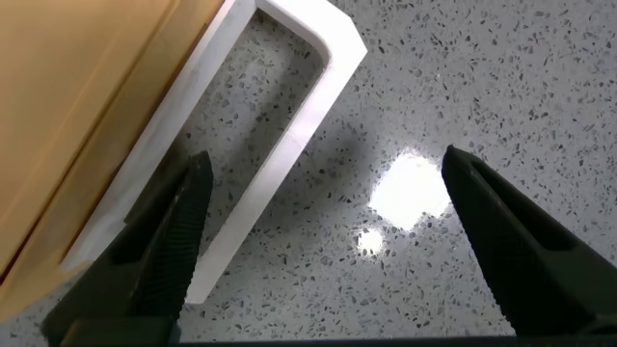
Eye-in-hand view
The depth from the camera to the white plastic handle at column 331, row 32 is 12.9cm.
